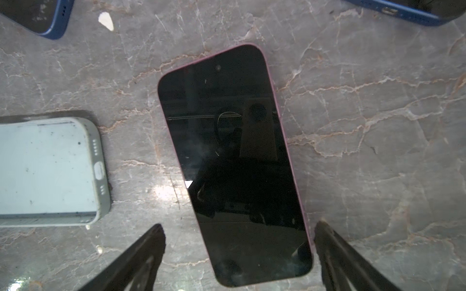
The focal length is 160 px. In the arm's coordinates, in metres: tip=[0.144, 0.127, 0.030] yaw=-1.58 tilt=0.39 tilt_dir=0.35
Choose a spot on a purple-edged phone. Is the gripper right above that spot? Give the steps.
Purple-edged phone: pixel (234, 156)
Spot straight below the gripper: (240, 217)
Gap right in the image ≈ -0.003 m
Gap up in the image ≈ 0.039 m
Image right, in the arm's axes = (cos(yaw), sin(yaw)) = (cos(-1.58), sin(-1.58)) = (-0.009, -1.000)
Image up, in the arm's axes = (-sin(yaw), cos(yaw)) = (1.000, -0.009)
Move = gap right × image right + gap up × image up = -0.003 × (-0.009, -1.000) + 0.039 × (1.000, -0.009) = (0.039, 0.003) m
New position = tip + move = (0.144, 0.127) + (0.039, 0.003) = (0.183, 0.130) m
Distance to move = √(0.039² + 0.003²) = 0.039 m
Lined up (within 0.02 m)? 0.039 ≥ 0.02, so no
